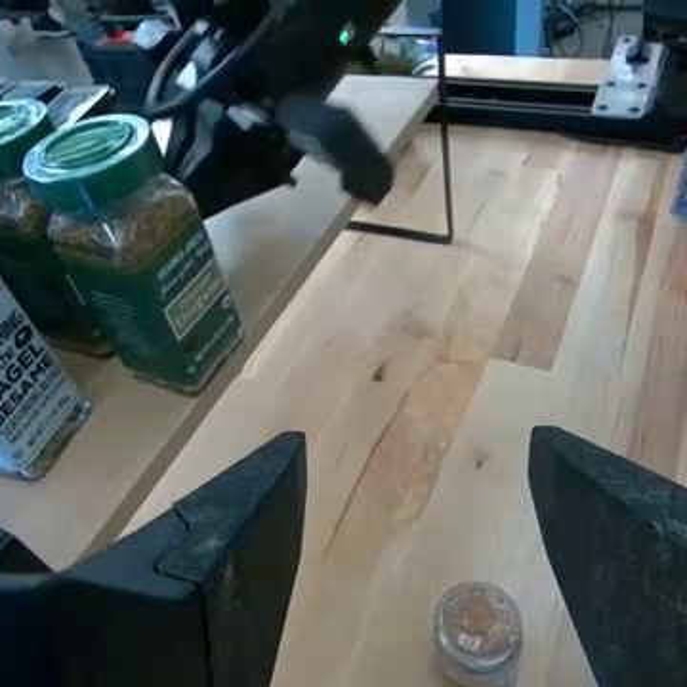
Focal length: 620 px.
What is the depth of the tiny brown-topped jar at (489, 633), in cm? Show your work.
Actual size ≈ 3.8 cm
Opposite edges: (434, 633), (521, 633)
Size in pixels = 521 − 434 = 87 px
Distance from the camera = focal length × actual size / size in pixels = 620 × 3.8 / 87 = 27.1 cm
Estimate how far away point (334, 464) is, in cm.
41.0
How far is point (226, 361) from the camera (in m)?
0.277
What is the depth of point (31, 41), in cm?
369.4
